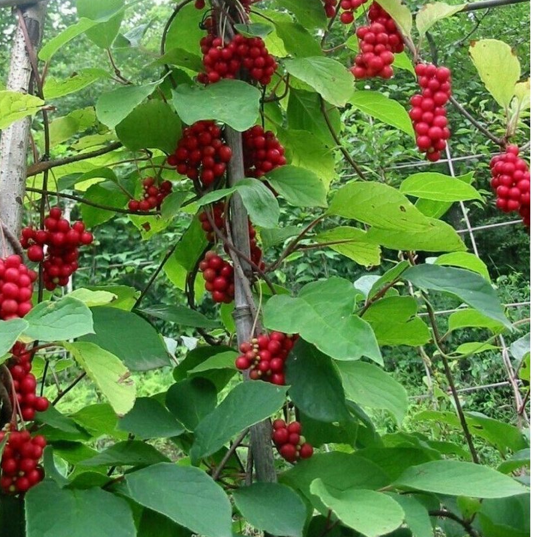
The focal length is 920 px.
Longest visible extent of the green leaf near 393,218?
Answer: roughly 8.8 centimeters
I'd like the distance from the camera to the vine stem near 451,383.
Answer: roughly 64.8 centimeters
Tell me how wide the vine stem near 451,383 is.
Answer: roughly 0.5 centimeters
